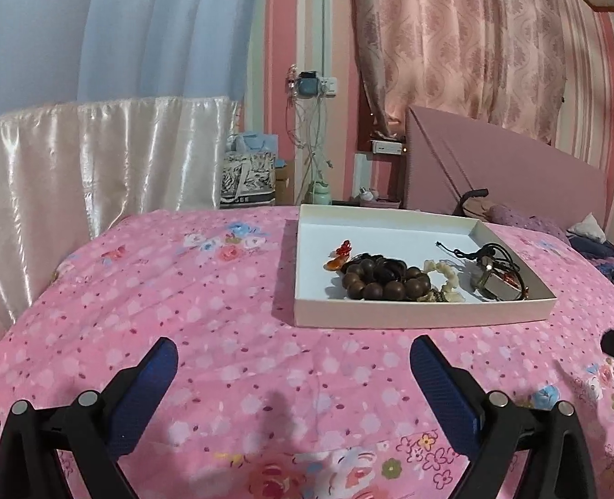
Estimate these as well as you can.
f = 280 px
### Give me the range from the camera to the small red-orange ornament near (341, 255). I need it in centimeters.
35.7 centimetres.

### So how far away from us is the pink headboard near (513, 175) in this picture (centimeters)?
123.3 centimetres.

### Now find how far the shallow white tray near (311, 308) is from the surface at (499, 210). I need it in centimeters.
121.6 centimetres.

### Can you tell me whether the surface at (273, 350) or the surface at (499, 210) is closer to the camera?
The surface at (273, 350).

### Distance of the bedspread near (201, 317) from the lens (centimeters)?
25.4 centimetres.

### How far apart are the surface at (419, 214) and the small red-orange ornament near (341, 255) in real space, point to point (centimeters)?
18.4 centimetres.

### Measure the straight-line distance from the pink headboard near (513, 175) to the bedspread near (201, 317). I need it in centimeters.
166.3 centimetres.

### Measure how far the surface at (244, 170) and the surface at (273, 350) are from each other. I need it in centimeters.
77.5 centimetres.

